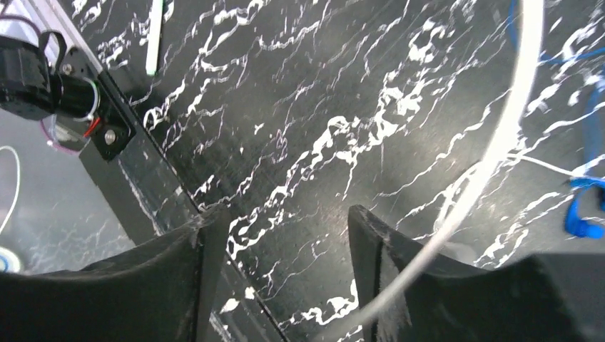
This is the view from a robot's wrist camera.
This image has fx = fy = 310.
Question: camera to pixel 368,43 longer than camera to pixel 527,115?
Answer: Yes.

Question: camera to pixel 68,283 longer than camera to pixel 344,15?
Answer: No.

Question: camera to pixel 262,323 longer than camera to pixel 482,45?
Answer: Yes.

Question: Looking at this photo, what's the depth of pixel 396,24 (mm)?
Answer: 325

